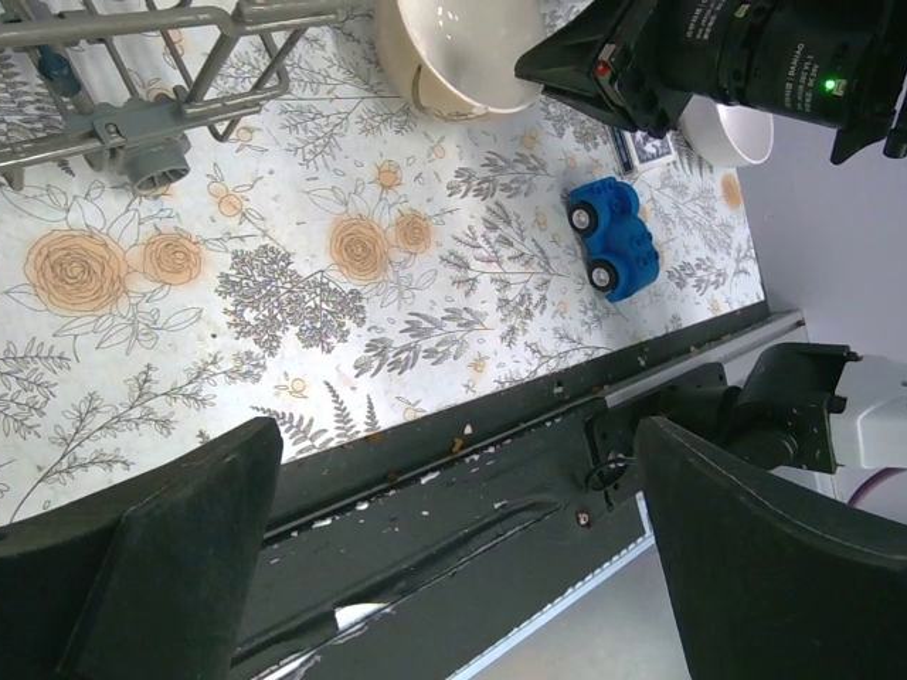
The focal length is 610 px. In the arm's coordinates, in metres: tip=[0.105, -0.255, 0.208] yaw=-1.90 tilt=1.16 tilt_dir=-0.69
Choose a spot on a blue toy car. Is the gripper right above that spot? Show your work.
Blue toy car: at (603, 204)
Spot straight below the gripper: (215, 431)
Gap right in the picture ≈ 0.264 m
Gap up in the picture ≈ 0.176 m
Picture right, in the arm's axes = (cos(yaw), sin(yaw)) = (cos(-1.90), sin(-1.90)) = (-0.323, -0.946)
Picture up, in the arm's axes = (-sin(yaw), cos(yaw)) = (0.946, -0.323)
Move = gap right × picture right + gap up × picture up = 0.264 × (-0.323, -0.946) + 0.176 × (0.946, -0.323) = (0.081, -0.307) m
Goal = tip + move = (0.105, -0.255) + (0.081, -0.307) = (0.186, -0.562) m
Length of the move = √(0.081² + (-0.307)²) = 0.318 m
Lined up (within 0.02 m)? 0.318 ≥ 0.02, so no
